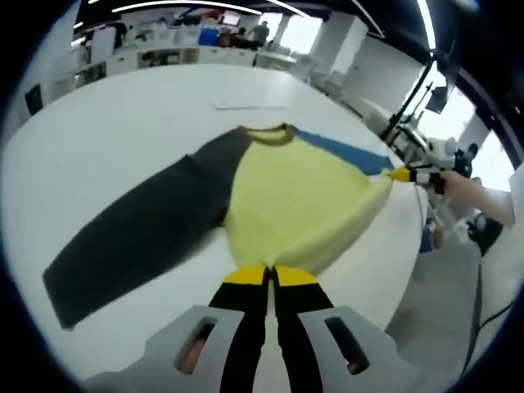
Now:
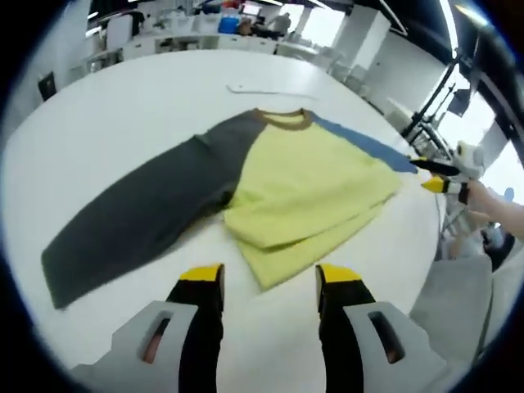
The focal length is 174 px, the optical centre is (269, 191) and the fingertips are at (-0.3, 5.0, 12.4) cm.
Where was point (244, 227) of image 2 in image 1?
[241, 240]
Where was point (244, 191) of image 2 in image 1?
[237, 208]
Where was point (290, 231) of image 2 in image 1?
[284, 241]
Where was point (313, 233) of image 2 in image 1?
[305, 242]
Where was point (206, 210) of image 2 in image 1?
[202, 227]
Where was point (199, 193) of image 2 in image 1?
[195, 212]
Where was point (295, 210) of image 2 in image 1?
[286, 221]
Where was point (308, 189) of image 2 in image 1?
[295, 202]
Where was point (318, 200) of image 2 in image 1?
[306, 211]
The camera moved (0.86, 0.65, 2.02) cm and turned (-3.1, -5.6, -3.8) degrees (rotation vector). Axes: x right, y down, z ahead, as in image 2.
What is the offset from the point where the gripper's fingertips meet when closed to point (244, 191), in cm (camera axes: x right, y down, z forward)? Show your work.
Same point in image 1: (237, 208)
Lens distortion: too large to triangulate
Estimated depth ≈ 19.8 cm
Right of the camera = (x - centre x) · depth / focal length = (244 - 269) · 19.8 / 174 = -2.8 cm
Down from the camera = (y - centre y) · depth / focal length = (191 - 191) · 19.8 / 174 = 0.0 cm
From the fingertips = (right, down, depth) - fingertips = (-2.8, 0.0, 19.8) - (-0.3, 5.0, 12.4) = (-2.5, -5.0, 7.4) cm
Between the fingers? no
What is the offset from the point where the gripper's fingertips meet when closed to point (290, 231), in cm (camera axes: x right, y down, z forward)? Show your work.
Same point in image 1: (284, 241)
Lens distortion: small
Corrected for the turn = (284, 241) rotated by (3.1, 5.6, 3.8) degrees = (298, 233)
Shift in x = 298 - 290 = 8 px, too small to triangulate
Estimated depth ≈ 18.4 cm
Right of the camera = (x - centre x) · depth / focal length = (290 - 269) · 18.4 / 174 = 2.2 cm
Down from the camera = (y - centre y) · depth / focal length = (231 - 191) · 18.4 / 174 = 4.2 cm
From the fingertips = (right, down, depth) - fingertips = (2.2, 4.2, 18.4) - (-0.3, 5.0, 12.4) = (2.5, -0.8, 6.0) cm
Between the fingers? no
